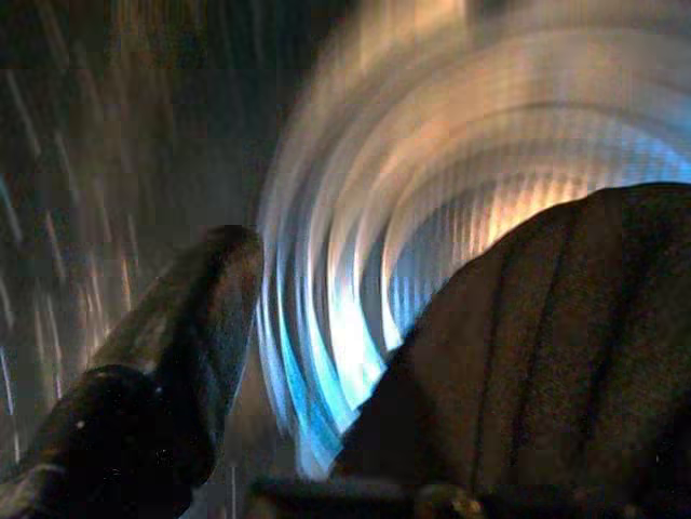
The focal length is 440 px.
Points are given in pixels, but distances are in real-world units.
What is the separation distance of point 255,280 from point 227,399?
0.029 meters

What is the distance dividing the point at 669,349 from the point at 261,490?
7.6 centimetres

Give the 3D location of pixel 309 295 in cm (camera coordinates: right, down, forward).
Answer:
(-4.0, 4.6, 48.2)

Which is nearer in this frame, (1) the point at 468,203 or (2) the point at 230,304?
(2) the point at 230,304

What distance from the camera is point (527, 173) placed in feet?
1.370

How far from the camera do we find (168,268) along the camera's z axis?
7.3cm

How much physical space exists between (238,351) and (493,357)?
53mm

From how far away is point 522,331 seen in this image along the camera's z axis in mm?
93

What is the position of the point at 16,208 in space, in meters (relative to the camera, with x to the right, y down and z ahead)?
(-0.195, -0.027, 0.258)

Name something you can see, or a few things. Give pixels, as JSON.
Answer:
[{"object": "ribbed steel drum wall", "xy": [432, 162]}]

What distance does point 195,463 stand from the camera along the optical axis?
0.066 metres

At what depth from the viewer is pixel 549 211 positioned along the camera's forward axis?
0.414 ft

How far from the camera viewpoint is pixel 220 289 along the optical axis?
0.241 ft

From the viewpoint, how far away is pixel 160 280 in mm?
69

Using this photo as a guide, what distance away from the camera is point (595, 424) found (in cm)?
7.7

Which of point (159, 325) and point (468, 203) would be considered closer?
point (159, 325)
